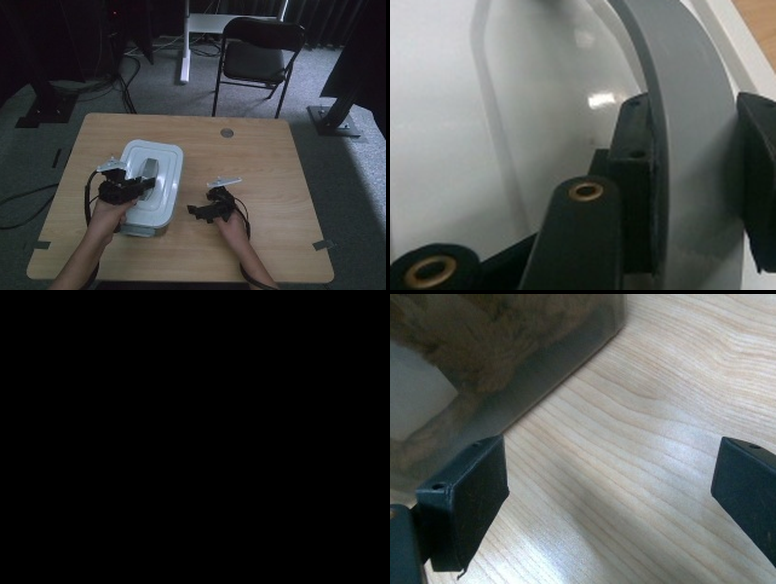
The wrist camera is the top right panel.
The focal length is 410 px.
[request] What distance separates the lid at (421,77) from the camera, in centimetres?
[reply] 16.7 cm
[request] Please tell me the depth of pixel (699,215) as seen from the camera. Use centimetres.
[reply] 8.5 cm
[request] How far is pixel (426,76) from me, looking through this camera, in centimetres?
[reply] 16.9 cm
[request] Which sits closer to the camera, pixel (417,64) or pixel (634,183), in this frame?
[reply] Pixel (634,183)
